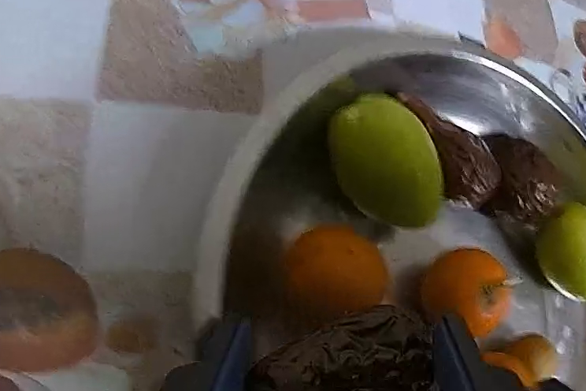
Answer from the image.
How much distance separates the camera from the orange seen at (x=466, y=284) (cm)? Round it. Format: JSON

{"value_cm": 17}

Estimate the green fruit seen at (x=383, y=152)'s real width, not how big it looks in the image. Use cm. Round it. Format: JSON

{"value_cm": 4}

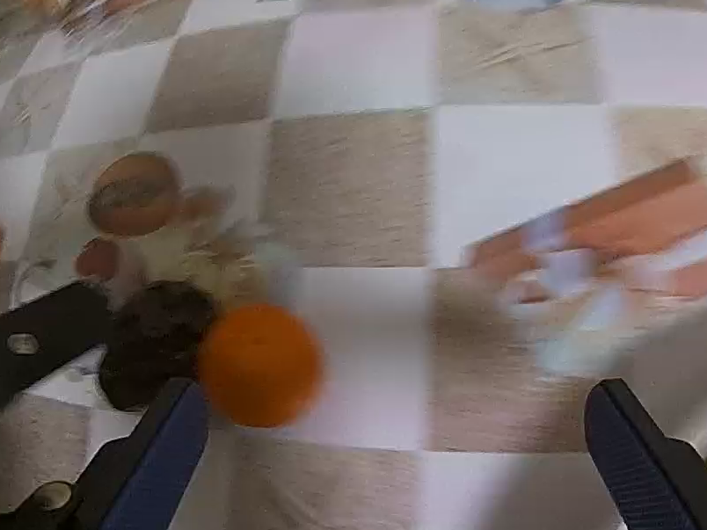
How much distance separates the camera from the small orange seen at (x=260, y=359) (cm)? Round it. Format: JSON

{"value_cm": 15}

Estimate the small orange seen at (x=260, y=359)'s real width, not how big it looks in the image. Use cm. Round it. Format: JSON

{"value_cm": 4}

